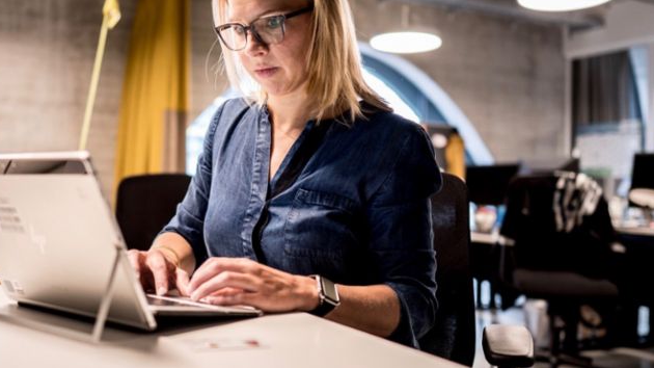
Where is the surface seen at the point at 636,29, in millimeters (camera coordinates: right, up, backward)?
(3612, 1816, -8633)

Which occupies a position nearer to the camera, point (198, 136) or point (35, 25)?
point (35, 25)

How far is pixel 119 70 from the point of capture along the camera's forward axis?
22.2 ft

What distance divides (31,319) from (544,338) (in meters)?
4.57

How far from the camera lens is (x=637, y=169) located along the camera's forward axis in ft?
16.5

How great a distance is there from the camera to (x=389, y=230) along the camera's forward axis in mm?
1253

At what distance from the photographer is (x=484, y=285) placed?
7066 mm

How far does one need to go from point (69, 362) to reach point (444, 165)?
746cm

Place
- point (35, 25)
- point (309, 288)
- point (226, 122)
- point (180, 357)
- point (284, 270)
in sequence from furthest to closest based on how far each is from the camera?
point (35, 25)
point (226, 122)
point (284, 270)
point (309, 288)
point (180, 357)

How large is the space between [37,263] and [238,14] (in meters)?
0.68

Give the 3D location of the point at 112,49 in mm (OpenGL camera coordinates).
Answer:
(-2104, 1321, -6717)

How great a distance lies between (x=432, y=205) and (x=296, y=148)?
413mm

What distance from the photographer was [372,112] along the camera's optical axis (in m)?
1.38

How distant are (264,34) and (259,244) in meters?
0.40

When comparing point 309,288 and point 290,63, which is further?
point 290,63

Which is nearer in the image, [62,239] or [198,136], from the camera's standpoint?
[62,239]

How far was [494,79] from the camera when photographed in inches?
363

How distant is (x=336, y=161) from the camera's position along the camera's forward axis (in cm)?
130

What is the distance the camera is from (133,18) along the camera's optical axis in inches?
268

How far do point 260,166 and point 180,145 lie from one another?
4.57 meters

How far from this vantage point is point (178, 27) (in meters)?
5.86

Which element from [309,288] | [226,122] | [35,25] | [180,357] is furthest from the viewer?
[35,25]

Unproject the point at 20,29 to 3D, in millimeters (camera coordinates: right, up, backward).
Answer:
(-2849, 1434, -6274)
